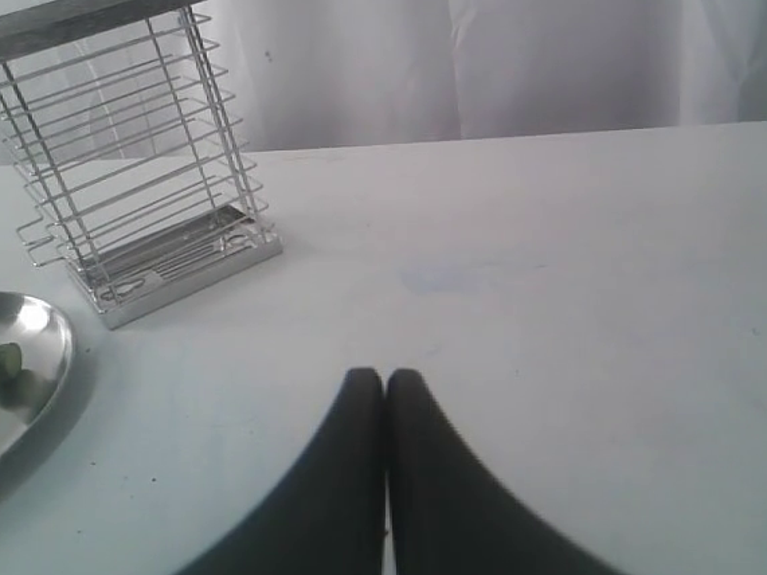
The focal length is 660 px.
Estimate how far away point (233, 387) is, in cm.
40.2
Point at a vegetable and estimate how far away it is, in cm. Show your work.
Pixel: (3, 359)
Edges: (2, 344), (2, 382)
Apparent span = 382 - 344 = 38 px
Physical span ≈ 2.4 cm
Depth = focal length × physical span / apparent span = 660 × 2.4 / 38 = 41.7 cm
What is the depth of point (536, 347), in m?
0.395
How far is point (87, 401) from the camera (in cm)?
41.1
